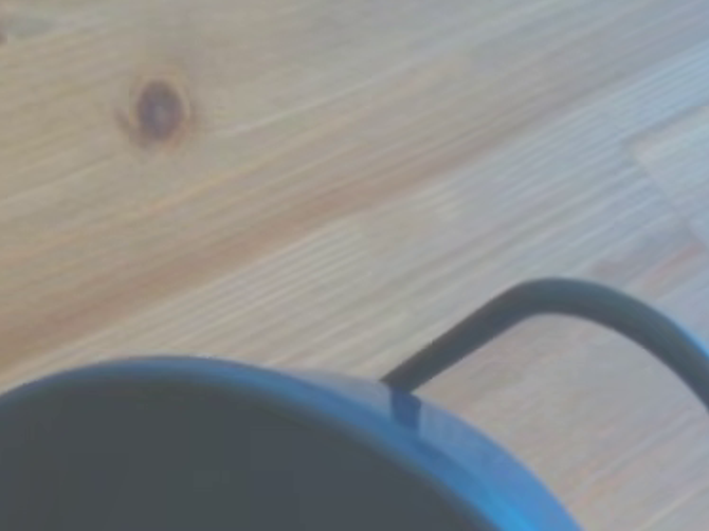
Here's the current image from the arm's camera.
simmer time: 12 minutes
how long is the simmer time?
the simmer time is 12 minutes.
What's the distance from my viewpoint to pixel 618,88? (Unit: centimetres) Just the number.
35.8
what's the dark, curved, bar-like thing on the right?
it looks like a handle.
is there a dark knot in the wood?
yes, there's a dark knot in the wood.
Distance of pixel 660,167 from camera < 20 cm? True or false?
false
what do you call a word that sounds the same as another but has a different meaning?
it's called a homophone.
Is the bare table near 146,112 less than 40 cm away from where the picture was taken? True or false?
true
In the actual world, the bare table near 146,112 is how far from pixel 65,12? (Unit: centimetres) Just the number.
3.6
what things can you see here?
a dark round pan or pot with a handle, and a wooden surface
